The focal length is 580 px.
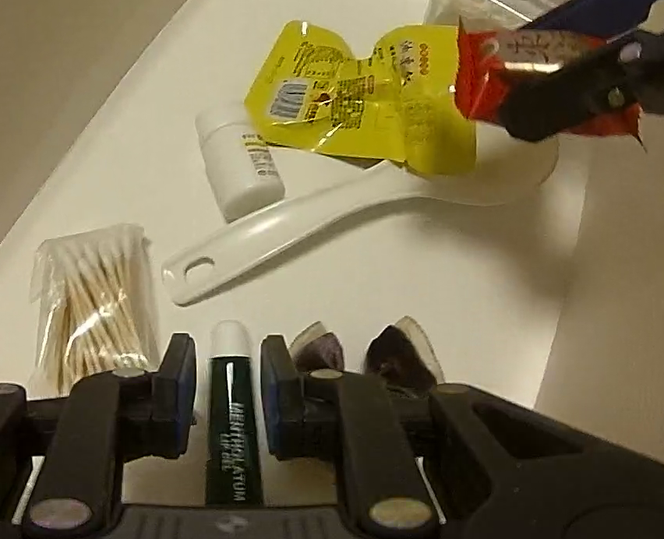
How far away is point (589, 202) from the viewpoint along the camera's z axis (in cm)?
26.9

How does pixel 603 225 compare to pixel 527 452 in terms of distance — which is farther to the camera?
pixel 603 225

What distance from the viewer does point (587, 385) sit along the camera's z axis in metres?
0.20

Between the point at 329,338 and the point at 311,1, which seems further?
the point at 311,1

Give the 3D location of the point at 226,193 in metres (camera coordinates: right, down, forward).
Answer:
(-0.042, -0.031, 0.230)

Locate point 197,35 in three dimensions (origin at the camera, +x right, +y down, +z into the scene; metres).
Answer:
(-0.068, -0.122, 0.280)

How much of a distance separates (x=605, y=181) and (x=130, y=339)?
8.79 inches

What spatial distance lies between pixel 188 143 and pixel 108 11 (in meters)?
0.07

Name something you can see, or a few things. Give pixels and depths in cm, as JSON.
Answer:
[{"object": "white scoop", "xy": [284, 225], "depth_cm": 23.1}, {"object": "white bottle", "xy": [241, 163], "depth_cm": 22.8}, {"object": "green lip gel tube", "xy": [233, 412], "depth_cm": 20.1}]

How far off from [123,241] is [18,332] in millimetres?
60

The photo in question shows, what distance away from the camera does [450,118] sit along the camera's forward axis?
25.1cm

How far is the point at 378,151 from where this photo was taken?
0.840 feet

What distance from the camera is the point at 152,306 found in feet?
0.74

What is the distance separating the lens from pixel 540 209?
0.27 m

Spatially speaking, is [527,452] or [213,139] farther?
[213,139]

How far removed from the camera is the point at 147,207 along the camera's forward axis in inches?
9.52

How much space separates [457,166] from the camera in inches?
9.86

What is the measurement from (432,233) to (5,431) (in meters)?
0.21
